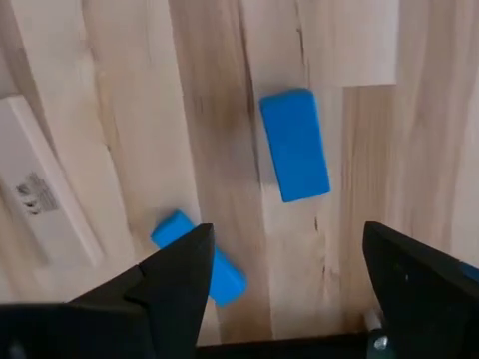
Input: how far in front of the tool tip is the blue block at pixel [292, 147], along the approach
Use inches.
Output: Around 3 inches to go.
